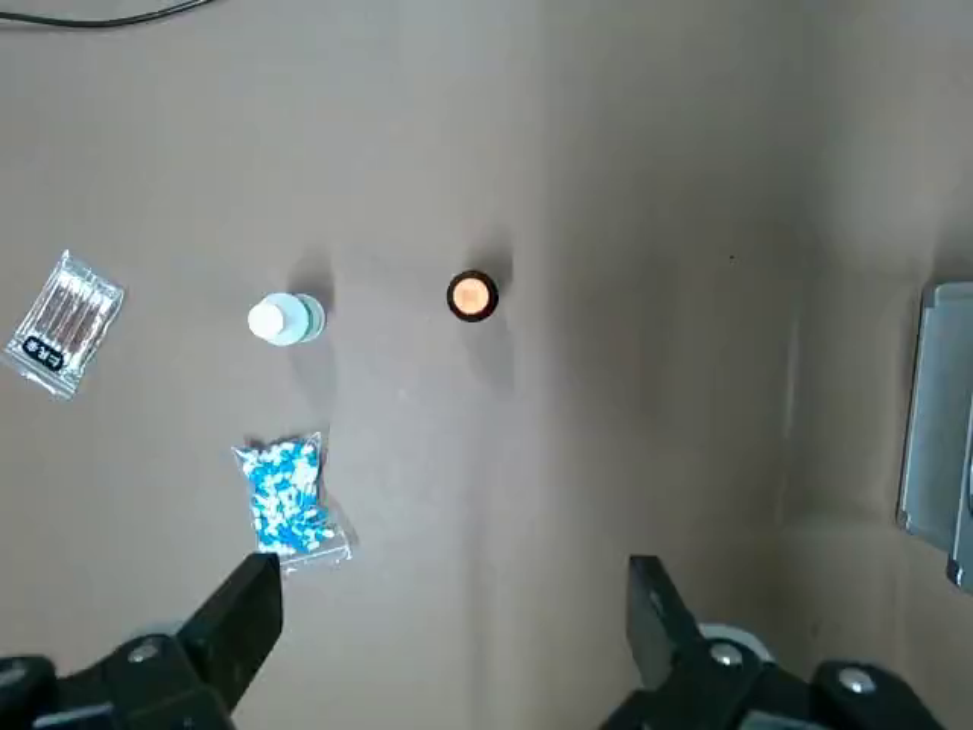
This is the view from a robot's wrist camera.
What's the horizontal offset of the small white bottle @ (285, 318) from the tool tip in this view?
6.6 inches to the left
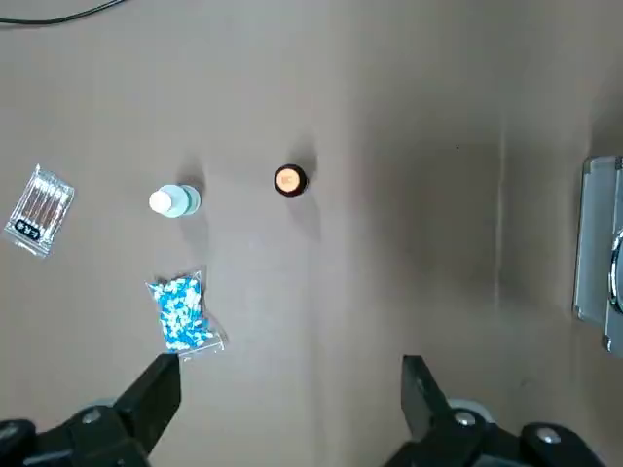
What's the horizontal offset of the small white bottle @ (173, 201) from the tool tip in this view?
7.3 inches to the left
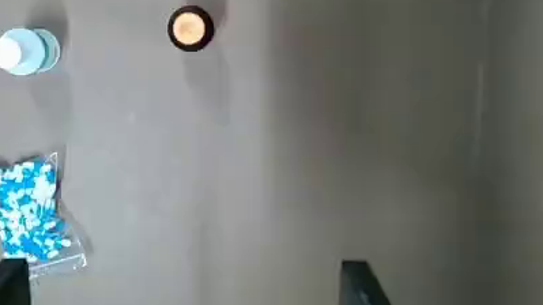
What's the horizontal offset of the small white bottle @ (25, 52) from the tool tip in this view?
7.0 inches to the left
